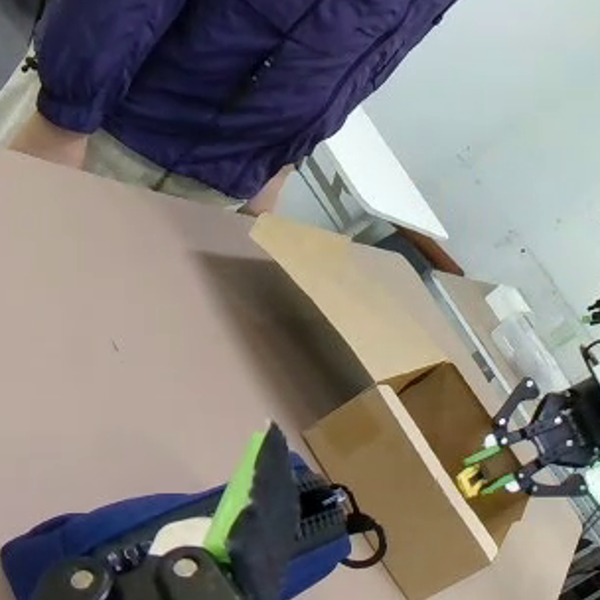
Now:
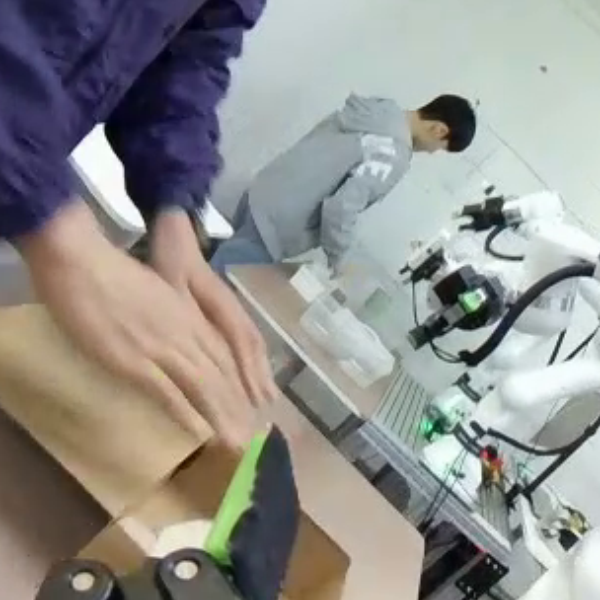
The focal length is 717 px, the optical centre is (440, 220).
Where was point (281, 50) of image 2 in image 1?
[506, 88]
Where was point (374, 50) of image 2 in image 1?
[588, 96]
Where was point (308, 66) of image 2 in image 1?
[525, 104]
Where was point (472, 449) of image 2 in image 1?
out of view
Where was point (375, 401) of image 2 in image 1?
hidden
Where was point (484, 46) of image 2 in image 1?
out of view
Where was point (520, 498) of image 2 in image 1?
out of view
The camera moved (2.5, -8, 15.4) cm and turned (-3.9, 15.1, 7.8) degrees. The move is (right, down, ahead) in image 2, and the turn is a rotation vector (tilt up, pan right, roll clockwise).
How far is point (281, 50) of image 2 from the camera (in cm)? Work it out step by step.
Match in image 1: (506, 88)
Lens distortion: too large to triangulate
Depth by eye ≈ 314.5 cm
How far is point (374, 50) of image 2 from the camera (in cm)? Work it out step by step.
Match in image 1: (588, 96)
Lens distortion: small
Without the rotation = (588, 96) rotated by (3.9, -15.1, -7.8) degrees = (377, 41)
Parallax in y = 41 − 50 = -9 px, too small to triangulate
Depth by eye ≈ 345.3 cm
